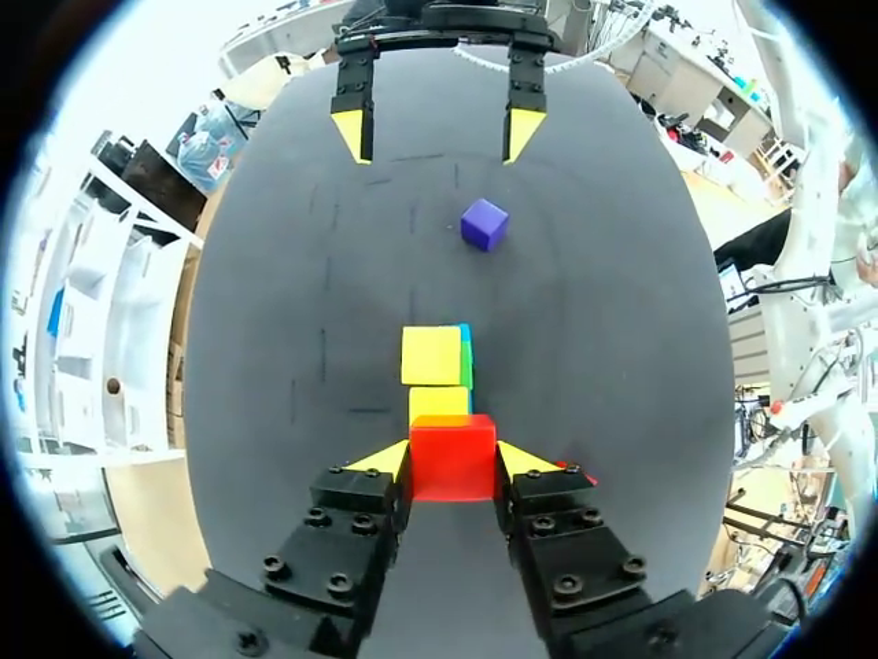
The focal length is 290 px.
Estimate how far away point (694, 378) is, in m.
0.228
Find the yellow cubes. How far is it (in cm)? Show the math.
Position in the image: (432, 356)
Edges: (402, 355), (460, 355)
Apparent size = 460 - 402 = 58 px
True size ≈ 3.0 cm
Distance from the camera = focal length * true size / apparent size = 290 * 3.0 / 58 = 15.0 cm
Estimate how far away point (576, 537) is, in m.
0.051
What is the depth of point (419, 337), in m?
0.153
